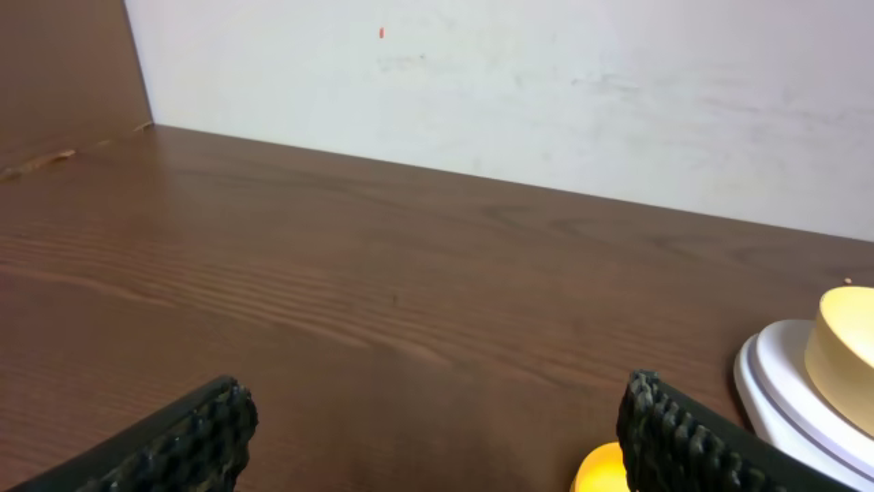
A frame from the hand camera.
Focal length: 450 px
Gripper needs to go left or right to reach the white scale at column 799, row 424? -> It's right for the white scale at column 799, row 424.
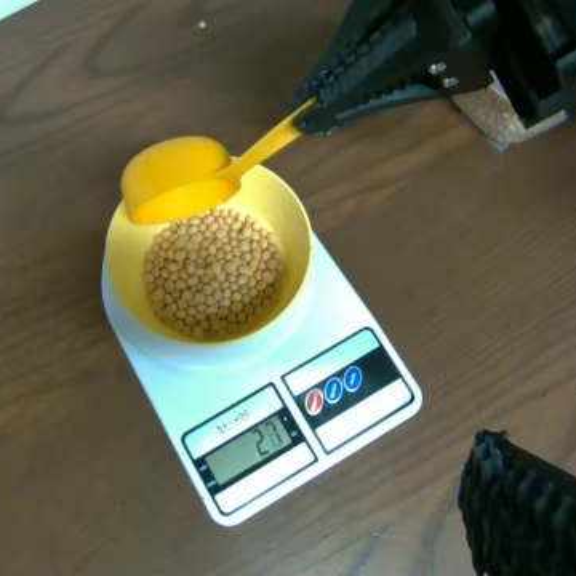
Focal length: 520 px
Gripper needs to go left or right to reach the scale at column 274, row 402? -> It's right for the scale at column 274, row 402.
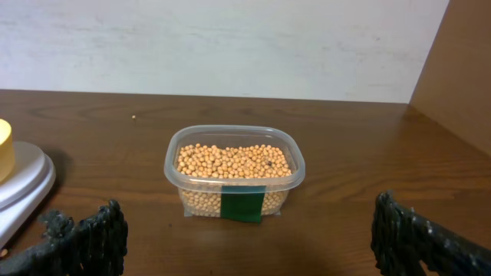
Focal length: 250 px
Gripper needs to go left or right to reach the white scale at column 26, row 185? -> It's left for the white scale at column 26, row 185.
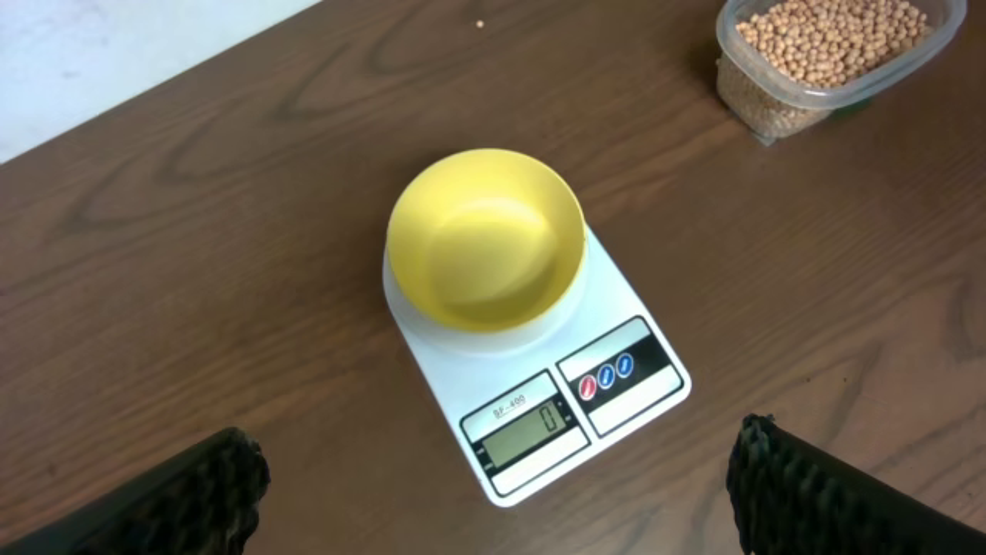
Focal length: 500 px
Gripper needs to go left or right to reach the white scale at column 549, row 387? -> It's right for the white scale at column 549, row 387.
